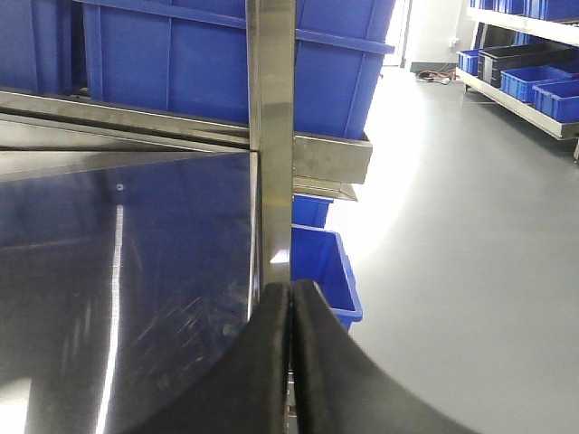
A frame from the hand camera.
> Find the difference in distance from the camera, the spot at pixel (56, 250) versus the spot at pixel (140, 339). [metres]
About 0.098 metres
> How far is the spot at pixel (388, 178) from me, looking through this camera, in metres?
About 2.534 metres
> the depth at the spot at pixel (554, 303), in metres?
About 1.574 metres
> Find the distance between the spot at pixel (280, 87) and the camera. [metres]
About 0.611 metres
